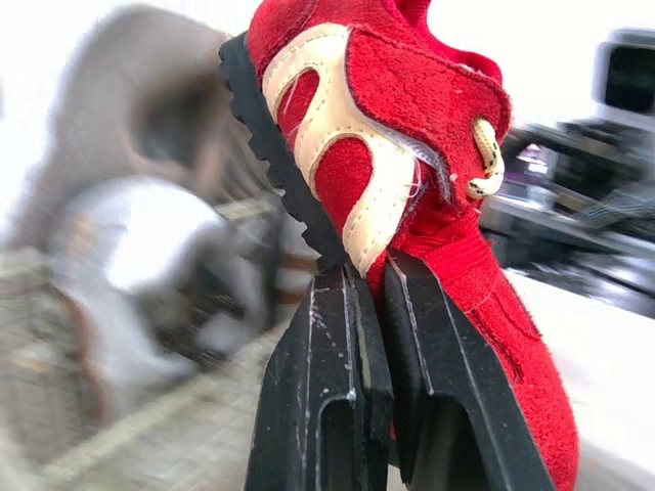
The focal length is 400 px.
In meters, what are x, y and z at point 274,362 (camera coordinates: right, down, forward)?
(-0.009, 0.019, 0.066)

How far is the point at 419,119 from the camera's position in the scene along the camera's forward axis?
0.088 metres

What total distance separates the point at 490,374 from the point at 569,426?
0.180ft

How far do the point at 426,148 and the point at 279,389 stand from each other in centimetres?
5.8

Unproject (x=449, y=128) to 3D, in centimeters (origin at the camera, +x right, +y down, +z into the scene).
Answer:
(2.7, -2.6, 9.0)

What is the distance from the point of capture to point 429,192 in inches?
3.56

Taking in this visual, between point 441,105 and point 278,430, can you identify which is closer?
point 278,430

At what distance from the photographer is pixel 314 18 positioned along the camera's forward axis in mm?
102

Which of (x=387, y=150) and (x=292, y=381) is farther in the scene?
(x=387, y=150)

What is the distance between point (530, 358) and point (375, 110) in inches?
2.76

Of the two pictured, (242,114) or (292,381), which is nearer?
(292,381)

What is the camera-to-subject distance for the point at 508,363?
9.4cm

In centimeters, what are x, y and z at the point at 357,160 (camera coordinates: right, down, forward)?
(0.6, -1.9, 9.1)

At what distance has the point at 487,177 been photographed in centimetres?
9.5

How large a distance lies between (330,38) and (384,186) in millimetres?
39

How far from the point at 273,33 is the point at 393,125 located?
0.049 m

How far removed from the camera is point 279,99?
0.107 m

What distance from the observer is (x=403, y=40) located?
96mm

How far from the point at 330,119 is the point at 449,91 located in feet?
0.093

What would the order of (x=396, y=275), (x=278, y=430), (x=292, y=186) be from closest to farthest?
(x=278, y=430) < (x=396, y=275) < (x=292, y=186)

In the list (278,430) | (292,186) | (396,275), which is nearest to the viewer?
(278,430)

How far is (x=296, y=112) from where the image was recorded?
10.2 cm

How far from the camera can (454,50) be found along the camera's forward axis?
10.6 cm
